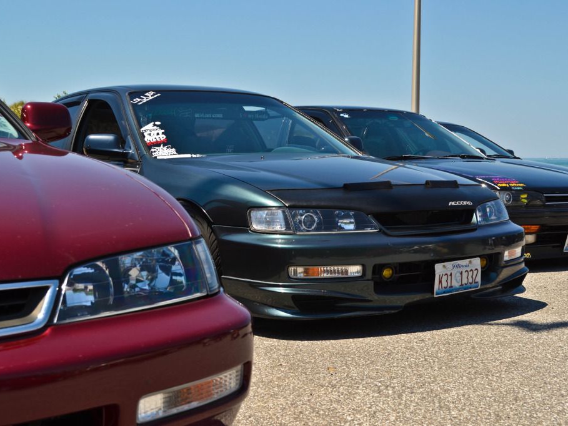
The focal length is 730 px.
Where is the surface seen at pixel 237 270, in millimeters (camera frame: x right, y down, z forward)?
(-239, 292, 3748)

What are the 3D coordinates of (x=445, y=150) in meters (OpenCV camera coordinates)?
(1.58, -0.62, 7.24)

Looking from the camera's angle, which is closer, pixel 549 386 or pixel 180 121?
pixel 549 386

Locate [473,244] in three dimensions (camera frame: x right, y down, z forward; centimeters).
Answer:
(105, 18, 411)

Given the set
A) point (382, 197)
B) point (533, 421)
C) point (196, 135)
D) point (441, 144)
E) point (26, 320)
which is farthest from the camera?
point (441, 144)

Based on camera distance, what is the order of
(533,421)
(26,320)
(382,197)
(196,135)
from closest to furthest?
(26,320), (533,421), (382,197), (196,135)

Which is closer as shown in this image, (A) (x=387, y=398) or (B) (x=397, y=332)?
(A) (x=387, y=398)

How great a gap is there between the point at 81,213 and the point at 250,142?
3208 mm

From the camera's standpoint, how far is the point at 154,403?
1.69m

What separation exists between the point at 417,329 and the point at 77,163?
2429mm

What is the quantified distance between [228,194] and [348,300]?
829mm

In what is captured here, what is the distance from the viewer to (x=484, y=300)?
4944 millimetres

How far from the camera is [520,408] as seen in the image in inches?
114

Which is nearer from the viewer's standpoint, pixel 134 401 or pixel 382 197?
pixel 134 401

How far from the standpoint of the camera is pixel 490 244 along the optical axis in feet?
13.9

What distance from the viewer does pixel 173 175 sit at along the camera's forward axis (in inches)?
165

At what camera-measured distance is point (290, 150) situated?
16.6ft

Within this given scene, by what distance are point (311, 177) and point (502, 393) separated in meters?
1.54

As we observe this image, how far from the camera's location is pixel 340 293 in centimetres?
370

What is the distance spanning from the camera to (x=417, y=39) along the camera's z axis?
12019 millimetres

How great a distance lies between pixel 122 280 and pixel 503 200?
186 inches

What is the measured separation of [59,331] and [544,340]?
3016 mm

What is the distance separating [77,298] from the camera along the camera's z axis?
64.8 inches
